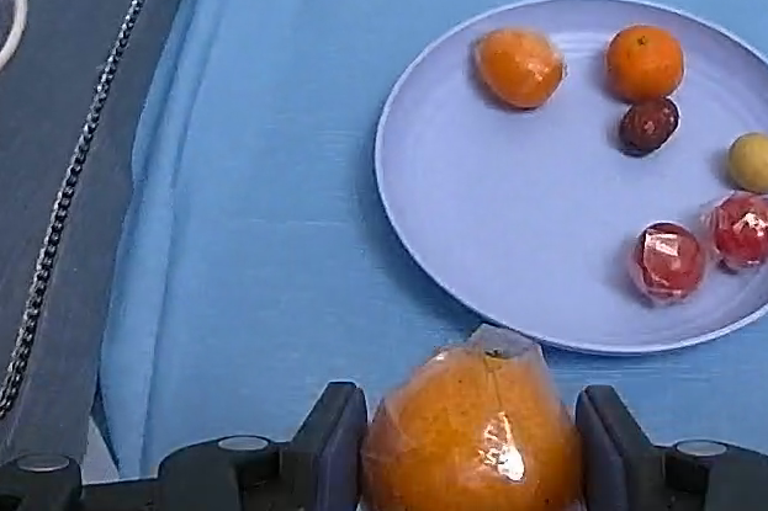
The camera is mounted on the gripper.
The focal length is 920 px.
Suppose the orange fruit at pixel (642, 58) and a cup placed at the exact middle of the image trade positions. Which way does the cup travel, left or right?
a. right
b. left
Answer: a
To list the yellow ball-shaped fruit at pixel (759, 164) after the orange fruit at pixel (642, 58) when naming things across the image from one edge to the other, which edge, left or right, do you begin at?
a. left
b. right
Answer: a
